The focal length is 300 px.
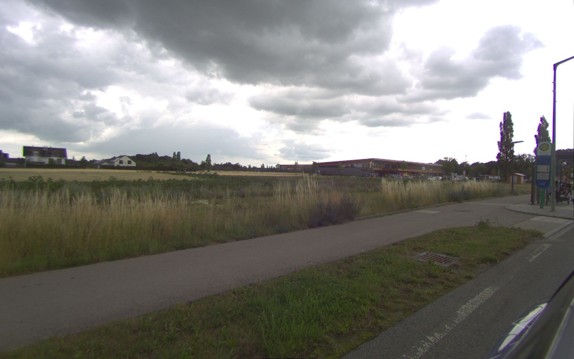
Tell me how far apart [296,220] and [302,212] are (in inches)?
37.2

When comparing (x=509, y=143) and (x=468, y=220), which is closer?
(x=468, y=220)

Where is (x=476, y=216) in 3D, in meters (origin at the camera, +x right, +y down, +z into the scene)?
(6.99, 1.40, 10.76)

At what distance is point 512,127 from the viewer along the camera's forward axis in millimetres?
73117

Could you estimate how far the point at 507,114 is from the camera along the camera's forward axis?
244ft

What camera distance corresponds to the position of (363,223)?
31.4 ft

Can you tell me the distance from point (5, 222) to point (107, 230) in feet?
6.10

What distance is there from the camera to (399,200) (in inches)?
543

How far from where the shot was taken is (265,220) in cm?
871

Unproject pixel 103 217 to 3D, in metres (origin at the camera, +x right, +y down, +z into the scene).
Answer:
(-3.66, 0.81, 6.05)

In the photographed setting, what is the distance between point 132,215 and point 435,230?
754 centimetres

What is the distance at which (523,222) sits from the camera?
371 inches

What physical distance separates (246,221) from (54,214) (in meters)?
4.36

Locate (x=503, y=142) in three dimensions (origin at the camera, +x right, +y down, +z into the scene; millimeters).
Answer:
(55124, -7959, 74240)

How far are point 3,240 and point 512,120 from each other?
93.1 metres

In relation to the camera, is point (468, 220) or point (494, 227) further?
point (468, 220)

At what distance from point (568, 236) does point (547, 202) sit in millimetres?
10773

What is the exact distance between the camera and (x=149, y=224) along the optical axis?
6710 millimetres

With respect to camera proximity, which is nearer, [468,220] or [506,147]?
[468,220]

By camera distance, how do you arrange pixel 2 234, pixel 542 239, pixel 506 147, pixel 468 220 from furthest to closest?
pixel 506 147, pixel 468 220, pixel 542 239, pixel 2 234

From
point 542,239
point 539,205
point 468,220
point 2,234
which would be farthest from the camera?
point 539,205

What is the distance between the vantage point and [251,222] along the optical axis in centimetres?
851

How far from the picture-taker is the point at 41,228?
18.1ft
